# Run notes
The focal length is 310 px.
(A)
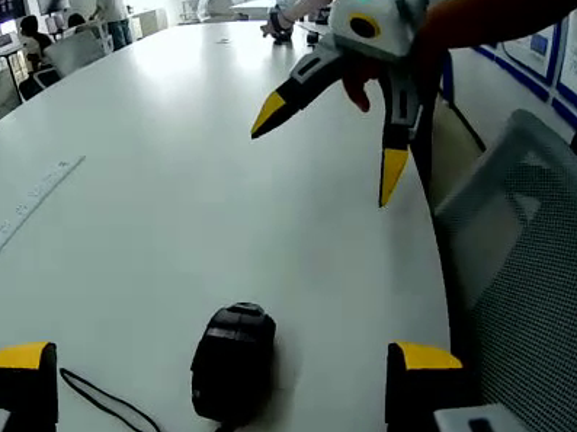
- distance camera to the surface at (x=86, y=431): 16.7 cm
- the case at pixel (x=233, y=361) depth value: 16.4 cm
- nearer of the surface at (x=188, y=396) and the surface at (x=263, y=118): the surface at (x=188, y=396)
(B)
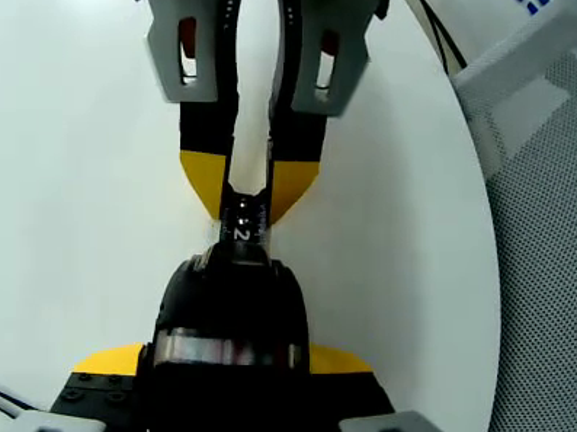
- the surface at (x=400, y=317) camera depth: 16.4 cm
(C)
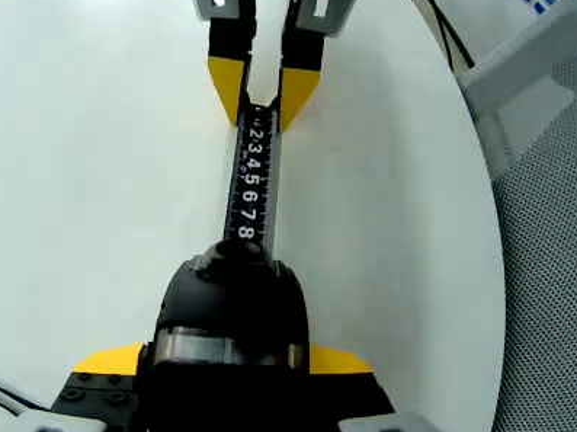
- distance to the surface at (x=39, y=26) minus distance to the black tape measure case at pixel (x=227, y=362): 13.8 cm
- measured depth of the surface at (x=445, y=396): 14.8 cm
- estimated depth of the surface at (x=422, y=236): 18.3 cm
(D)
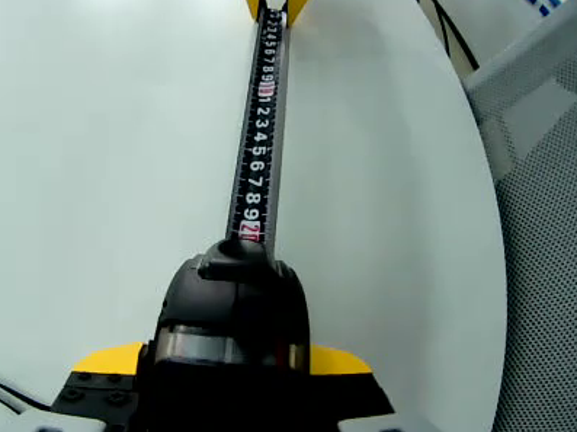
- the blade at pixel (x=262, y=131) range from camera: 18.2 cm
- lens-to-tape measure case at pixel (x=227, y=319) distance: 6.8 cm
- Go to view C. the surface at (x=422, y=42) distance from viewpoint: 27.3 cm
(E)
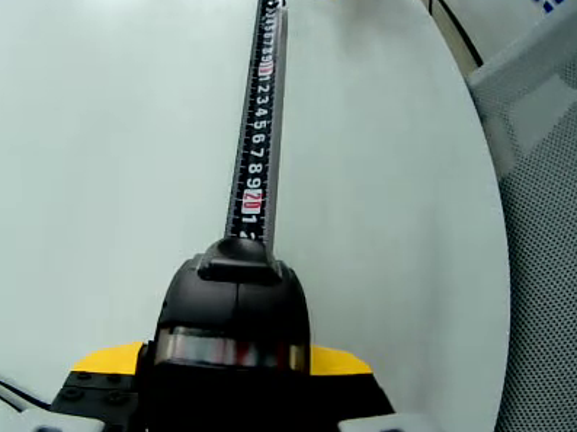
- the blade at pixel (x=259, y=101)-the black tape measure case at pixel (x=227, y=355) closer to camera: the black tape measure case
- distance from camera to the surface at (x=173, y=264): 14.9 cm
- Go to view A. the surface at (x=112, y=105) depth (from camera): 63.3 cm
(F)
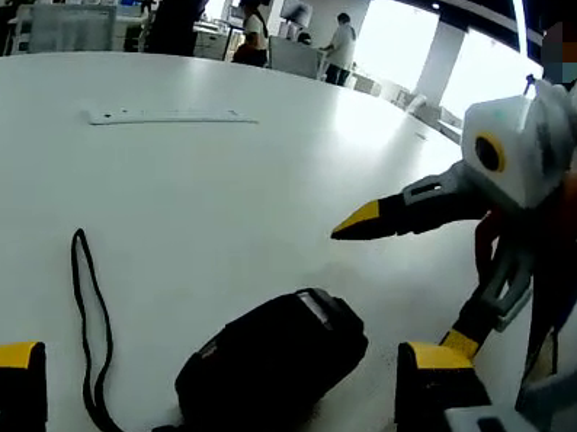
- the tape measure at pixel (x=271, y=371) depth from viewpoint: 10.0 cm
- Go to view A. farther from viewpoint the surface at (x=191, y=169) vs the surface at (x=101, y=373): the surface at (x=191, y=169)
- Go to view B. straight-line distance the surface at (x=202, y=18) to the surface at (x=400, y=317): 17.5 cm
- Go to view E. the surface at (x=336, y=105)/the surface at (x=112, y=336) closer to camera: the surface at (x=112, y=336)
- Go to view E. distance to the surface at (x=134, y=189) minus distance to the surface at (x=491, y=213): -3.8 cm
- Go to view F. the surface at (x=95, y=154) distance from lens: 28.2 cm
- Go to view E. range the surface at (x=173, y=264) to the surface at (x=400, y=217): 13.4 cm
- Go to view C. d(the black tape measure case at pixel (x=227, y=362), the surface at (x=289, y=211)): 11.4 cm
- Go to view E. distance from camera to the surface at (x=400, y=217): 18.1 cm
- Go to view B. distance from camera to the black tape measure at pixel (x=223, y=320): 7.3 cm
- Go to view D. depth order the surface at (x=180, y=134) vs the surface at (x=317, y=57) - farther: the surface at (x=317, y=57)
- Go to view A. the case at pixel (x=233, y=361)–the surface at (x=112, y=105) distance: 71.4 cm
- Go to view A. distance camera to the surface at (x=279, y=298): 28.8 cm
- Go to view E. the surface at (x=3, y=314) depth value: 11.6 cm
